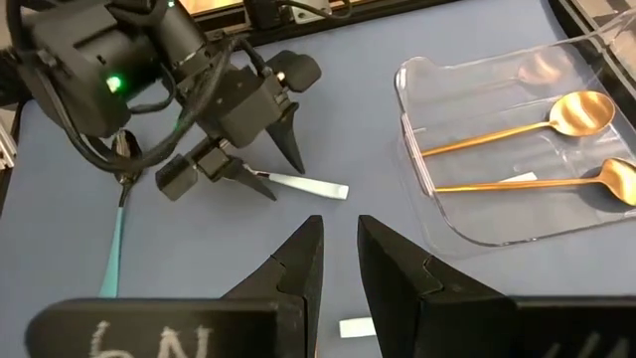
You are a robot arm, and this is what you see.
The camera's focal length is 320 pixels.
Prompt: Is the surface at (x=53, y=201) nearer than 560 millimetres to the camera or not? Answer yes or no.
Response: Yes

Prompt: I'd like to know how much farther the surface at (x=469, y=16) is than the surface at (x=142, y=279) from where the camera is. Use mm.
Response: 93 millimetres

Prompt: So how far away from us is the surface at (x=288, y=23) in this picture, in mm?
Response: 436 millimetres

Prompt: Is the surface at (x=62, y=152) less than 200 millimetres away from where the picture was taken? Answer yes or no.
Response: No

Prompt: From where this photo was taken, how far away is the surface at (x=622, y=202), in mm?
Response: 309 millimetres

